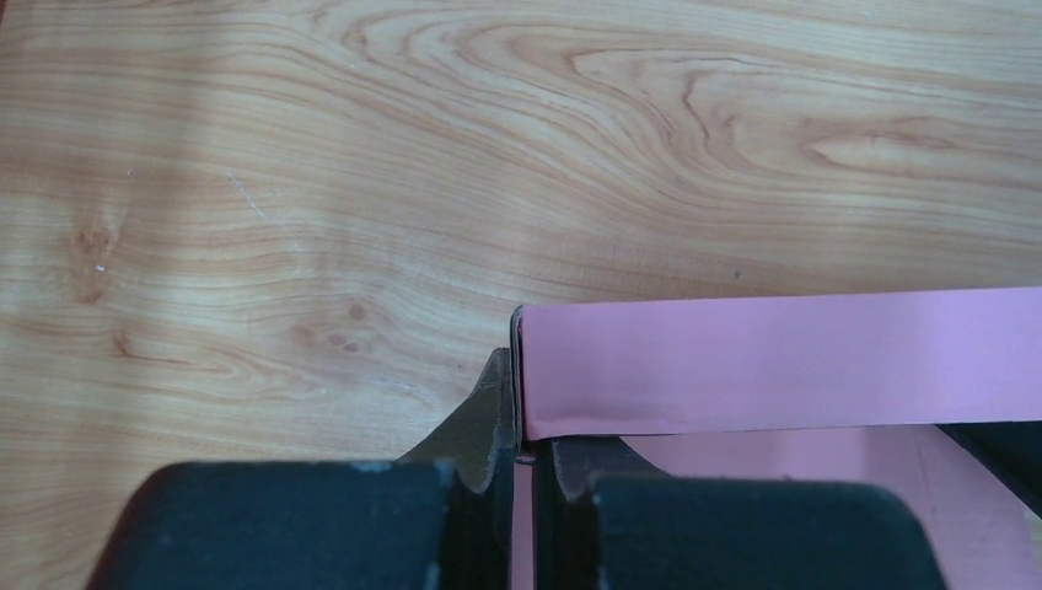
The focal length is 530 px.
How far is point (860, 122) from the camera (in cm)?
17.4
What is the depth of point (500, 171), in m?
0.175
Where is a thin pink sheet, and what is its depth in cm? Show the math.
Pixel: (710, 365)
Edges: (780, 297), (785, 428)
Apparent span = sqrt((785 - 780)**2 + (428 - 297)**2) = 131 px
Physical span ~ 2.1 cm
Distance from the camera = focal length * physical span / apparent span = 530 * 2.1 / 131 = 8.5 cm
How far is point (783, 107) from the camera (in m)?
0.175
